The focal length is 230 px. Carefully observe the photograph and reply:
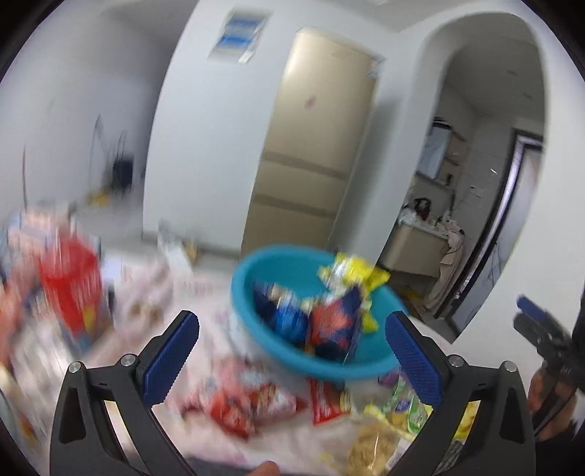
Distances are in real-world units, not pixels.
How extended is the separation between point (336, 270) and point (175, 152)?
1.661 m

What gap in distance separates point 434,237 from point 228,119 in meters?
1.877

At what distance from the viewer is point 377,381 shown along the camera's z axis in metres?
0.352

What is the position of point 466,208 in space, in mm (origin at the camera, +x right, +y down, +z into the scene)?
(1759, -390, 1738)

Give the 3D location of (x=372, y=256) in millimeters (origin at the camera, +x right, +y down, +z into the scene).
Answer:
(606, 73, 1622)

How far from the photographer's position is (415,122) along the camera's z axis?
1.176 meters

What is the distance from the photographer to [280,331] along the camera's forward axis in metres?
0.332

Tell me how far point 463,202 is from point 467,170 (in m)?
0.367

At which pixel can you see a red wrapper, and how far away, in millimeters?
(256, 401), 208 millimeters

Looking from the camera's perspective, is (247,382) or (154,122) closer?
(247,382)

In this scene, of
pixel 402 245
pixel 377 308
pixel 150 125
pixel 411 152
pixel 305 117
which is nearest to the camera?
pixel 377 308

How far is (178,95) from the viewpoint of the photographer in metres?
1.281

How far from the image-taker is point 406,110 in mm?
1131

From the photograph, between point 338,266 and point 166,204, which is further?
point 166,204

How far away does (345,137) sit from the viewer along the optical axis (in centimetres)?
113.4

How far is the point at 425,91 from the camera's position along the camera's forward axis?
1061 mm

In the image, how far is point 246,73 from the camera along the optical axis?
4.207 ft

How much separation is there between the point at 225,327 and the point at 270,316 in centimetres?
10.2
